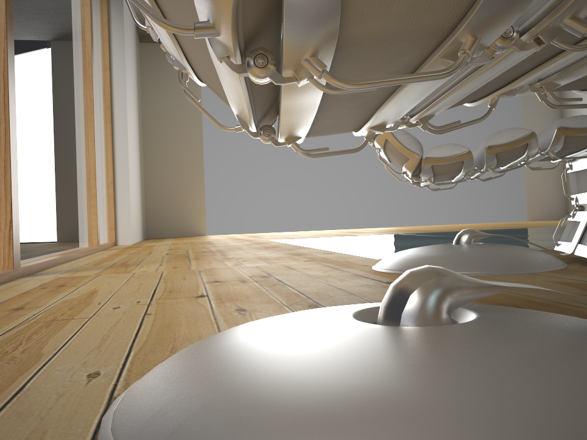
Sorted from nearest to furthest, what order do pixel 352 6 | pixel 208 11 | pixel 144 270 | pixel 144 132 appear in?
pixel 352 6 → pixel 208 11 → pixel 144 270 → pixel 144 132

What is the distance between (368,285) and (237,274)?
0.52m

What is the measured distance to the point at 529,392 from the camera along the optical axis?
0.33 meters

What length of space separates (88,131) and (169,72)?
3521mm

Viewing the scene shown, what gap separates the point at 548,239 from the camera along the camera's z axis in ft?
9.32

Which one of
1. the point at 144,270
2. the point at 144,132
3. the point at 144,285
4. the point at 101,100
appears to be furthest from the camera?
the point at 144,132

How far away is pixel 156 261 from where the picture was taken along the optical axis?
2365 mm

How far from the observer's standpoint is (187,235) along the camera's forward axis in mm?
6782

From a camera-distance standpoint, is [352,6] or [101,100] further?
[101,100]

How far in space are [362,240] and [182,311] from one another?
2794 millimetres

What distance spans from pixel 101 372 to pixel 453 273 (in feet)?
1.26

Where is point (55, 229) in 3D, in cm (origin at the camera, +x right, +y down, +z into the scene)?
(-109, 4, 245)

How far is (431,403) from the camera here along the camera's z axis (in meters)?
0.32

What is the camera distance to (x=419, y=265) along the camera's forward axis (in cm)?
145

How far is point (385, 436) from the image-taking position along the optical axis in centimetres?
30

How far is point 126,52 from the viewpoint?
4744 mm

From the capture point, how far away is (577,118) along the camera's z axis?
1.31 m

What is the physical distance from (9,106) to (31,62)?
0.46m

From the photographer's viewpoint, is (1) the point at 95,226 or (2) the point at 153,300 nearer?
(2) the point at 153,300

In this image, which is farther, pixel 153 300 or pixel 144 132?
pixel 144 132

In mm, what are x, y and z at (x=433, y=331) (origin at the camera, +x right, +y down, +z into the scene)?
(110, 88, 427)

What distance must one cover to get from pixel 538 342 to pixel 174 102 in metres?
6.76

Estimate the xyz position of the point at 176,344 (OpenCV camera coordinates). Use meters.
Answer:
(-0.15, 0.16, 0.71)
